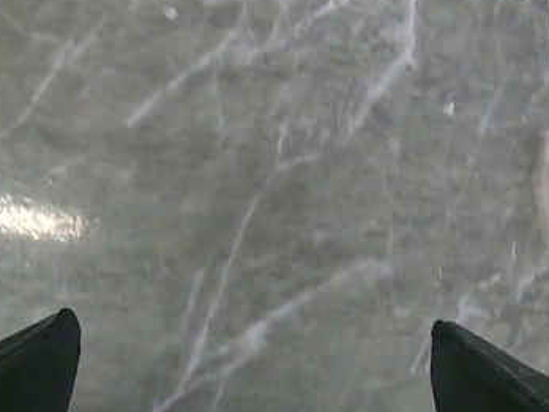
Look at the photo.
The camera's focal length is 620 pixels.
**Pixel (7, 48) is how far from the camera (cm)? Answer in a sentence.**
In camera coordinates, pixel (7, 48) has a depth of 31.1 centimetres.

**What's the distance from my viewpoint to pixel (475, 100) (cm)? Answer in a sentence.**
The range from the camera to pixel (475, 100) is 39.7 centimetres.

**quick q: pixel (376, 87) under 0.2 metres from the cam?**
No

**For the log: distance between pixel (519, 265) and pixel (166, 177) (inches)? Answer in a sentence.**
Measured point to point, pixel (519, 265) and pixel (166, 177) are 9.0 inches apart.

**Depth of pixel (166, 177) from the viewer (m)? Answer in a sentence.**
The camera is separated from pixel (166, 177) by 0.328 metres.

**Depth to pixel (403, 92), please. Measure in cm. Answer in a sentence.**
From the lens, pixel (403, 92) is about 38.0 centimetres away.

